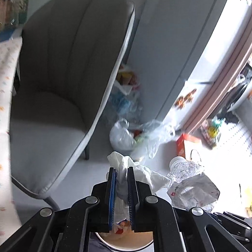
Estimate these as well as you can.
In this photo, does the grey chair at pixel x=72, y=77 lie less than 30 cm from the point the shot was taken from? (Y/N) N
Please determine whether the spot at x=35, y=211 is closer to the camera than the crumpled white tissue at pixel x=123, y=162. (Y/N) N
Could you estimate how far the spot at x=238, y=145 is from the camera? about 156.0 cm
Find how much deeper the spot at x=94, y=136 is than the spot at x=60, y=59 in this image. about 52.6 cm
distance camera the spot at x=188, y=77 about 70.8 cm
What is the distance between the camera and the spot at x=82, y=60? about 48.4 cm
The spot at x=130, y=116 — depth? about 99.9 cm
